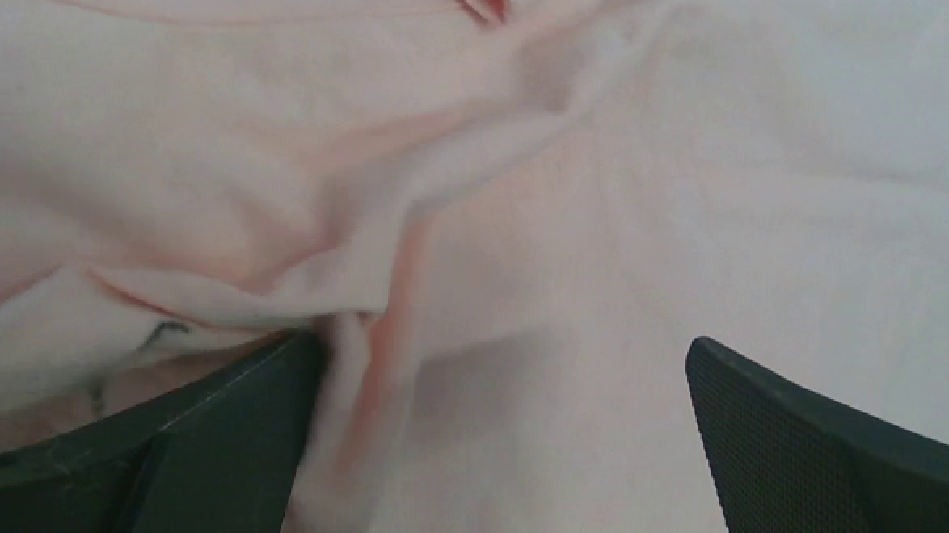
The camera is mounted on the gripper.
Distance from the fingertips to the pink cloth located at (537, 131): 2.8 in.
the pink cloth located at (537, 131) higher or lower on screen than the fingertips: Higher.
